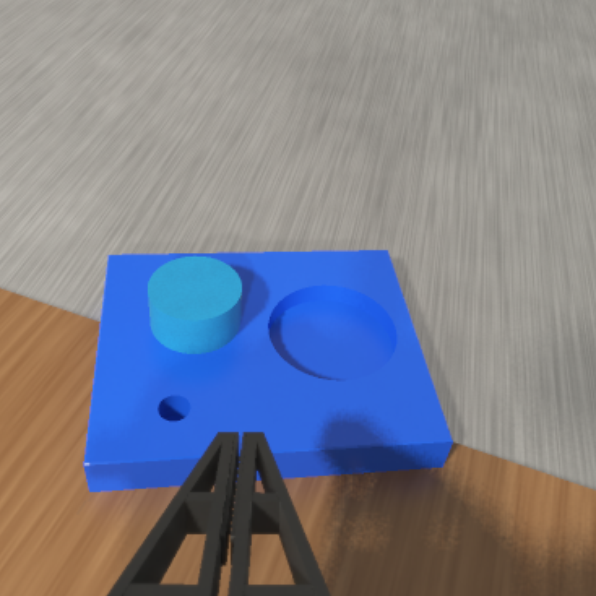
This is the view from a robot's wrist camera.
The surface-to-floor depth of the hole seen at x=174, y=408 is 1 cm.
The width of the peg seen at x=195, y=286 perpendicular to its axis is 3 cm.
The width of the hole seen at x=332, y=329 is 4 cm.
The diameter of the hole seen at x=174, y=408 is 1 cm.
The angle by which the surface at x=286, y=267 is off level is 0°.
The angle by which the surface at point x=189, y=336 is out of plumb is 0°.
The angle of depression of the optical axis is 44°.
